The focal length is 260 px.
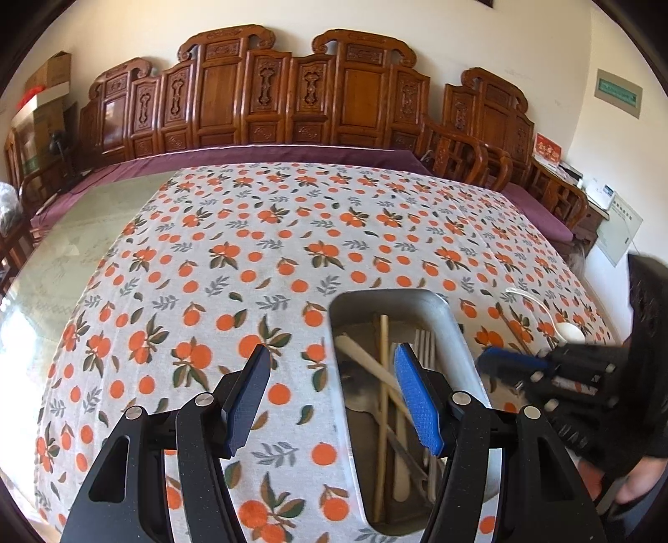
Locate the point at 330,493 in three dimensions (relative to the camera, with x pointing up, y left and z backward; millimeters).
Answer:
(-168, 3, -155)

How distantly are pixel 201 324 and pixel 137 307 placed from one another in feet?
0.340

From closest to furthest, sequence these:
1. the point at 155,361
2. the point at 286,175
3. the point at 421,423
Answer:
1. the point at 421,423
2. the point at 155,361
3. the point at 286,175

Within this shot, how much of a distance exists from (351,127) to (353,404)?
1.233 m

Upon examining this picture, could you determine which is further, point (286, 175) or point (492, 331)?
point (286, 175)

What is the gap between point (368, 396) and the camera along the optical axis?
22.0 cm

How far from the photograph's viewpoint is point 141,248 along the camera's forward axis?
327mm

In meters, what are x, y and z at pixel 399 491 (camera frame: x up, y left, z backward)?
(-0.167, -0.053, -0.152)

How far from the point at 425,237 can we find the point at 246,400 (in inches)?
15.90

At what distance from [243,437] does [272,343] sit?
17.9cm

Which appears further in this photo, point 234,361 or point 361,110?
point 361,110

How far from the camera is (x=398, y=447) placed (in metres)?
0.182

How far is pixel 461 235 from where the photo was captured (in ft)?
1.453

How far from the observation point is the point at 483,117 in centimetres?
104.7

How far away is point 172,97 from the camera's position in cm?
86.3

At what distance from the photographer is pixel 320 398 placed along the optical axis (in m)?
0.217

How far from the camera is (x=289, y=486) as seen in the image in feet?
0.513

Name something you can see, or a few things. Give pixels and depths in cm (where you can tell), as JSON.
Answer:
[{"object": "white spoon", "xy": [570, 332]}, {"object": "chopstick", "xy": [514, 333], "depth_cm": 28.8}, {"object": "metal tray", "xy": [454, 330], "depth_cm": 22.2}, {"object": "glass-topped table", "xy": [84, 234]}, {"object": "tablecloth", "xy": [292, 234], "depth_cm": 38.1}]
